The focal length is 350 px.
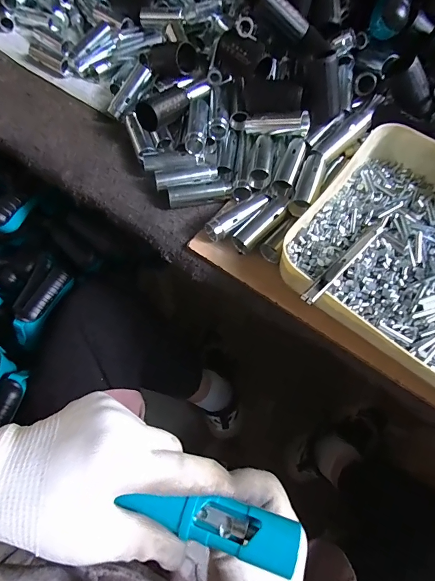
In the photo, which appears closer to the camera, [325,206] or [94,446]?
[94,446]

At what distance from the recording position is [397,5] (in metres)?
0.39

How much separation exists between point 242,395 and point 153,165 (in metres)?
0.57

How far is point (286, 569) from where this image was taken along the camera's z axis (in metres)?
0.20

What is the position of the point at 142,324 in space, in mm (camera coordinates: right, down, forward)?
(-141, 63, 665)

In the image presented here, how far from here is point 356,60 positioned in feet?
1.46

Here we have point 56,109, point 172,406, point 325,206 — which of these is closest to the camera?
point 325,206

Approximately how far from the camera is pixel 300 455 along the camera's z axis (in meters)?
0.74

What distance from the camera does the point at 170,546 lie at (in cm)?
20.6

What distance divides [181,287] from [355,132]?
43.0cm

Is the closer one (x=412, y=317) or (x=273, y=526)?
(x=273, y=526)

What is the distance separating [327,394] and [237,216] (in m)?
0.53

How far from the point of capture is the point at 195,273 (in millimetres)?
363

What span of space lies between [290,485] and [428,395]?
525 mm

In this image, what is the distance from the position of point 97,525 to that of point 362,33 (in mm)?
555

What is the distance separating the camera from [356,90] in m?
0.43

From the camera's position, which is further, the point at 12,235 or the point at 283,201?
the point at 12,235

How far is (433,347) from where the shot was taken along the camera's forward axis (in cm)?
27.4

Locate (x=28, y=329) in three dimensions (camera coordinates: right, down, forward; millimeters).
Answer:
(-279, 57, 523)

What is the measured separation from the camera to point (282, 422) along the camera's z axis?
2.529ft

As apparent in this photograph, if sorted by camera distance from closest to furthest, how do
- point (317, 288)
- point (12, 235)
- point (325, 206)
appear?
1. point (317, 288)
2. point (325, 206)
3. point (12, 235)

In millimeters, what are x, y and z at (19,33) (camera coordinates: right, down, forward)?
(-309, -401, 554)

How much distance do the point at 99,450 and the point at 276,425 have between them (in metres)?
0.65
